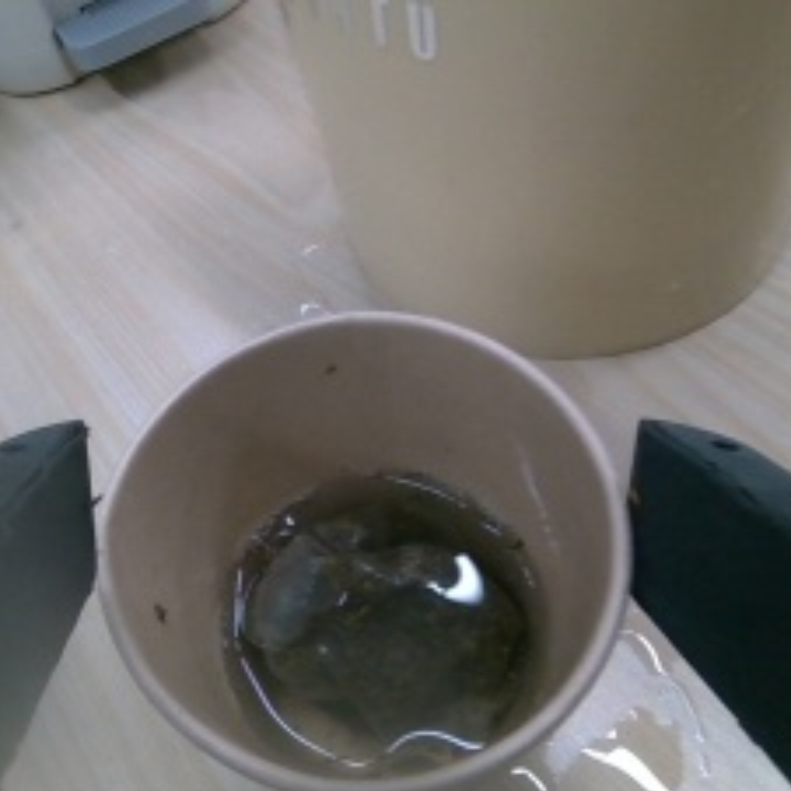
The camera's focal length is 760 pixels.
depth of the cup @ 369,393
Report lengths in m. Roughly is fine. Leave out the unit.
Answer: 0.14
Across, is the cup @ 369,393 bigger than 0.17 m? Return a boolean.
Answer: false
